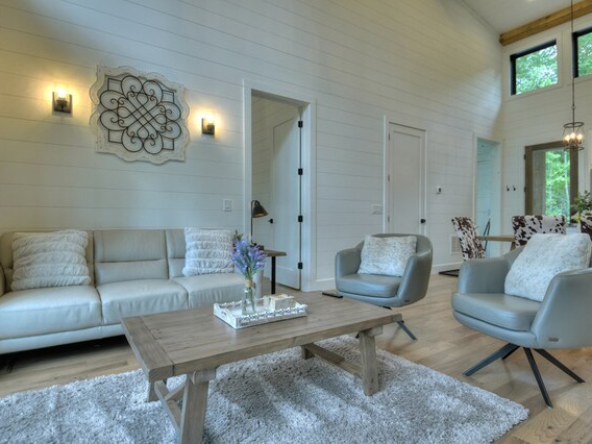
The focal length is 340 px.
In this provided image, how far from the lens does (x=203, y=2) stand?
3658 millimetres

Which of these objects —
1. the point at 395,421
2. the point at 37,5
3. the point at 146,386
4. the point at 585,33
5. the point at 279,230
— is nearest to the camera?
the point at 395,421

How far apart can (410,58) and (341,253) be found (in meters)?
3.98

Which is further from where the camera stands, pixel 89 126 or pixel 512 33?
pixel 512 33

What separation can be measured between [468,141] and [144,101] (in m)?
5.73

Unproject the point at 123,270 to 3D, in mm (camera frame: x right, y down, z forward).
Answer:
(-1491, 419, 2957)

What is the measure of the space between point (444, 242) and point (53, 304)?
572 cm

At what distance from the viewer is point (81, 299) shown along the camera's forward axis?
2.34 meters

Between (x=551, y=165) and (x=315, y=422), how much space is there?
723 cm

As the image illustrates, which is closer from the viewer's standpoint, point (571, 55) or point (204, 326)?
point (204, 326)

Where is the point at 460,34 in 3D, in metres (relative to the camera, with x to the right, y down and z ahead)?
(3.04, -3.47, 6.38)

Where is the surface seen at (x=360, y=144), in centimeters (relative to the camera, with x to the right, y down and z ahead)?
(92, -112, 494)

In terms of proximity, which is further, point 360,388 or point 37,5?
point 37,5

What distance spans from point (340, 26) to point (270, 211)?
276cm

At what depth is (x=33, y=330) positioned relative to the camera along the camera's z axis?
2.18 metres

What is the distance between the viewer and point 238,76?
3.88m

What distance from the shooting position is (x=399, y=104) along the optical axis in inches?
213

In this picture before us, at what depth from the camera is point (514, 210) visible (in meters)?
7.06

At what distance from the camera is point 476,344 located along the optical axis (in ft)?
8.90

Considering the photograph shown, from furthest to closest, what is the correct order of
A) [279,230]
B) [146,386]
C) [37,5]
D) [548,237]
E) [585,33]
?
[585,33] > [279,230] > [37,5] > [548,237] > [146,386]

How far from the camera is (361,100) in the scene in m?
4.96

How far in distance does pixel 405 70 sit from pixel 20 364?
589cm

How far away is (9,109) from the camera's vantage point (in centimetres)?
276
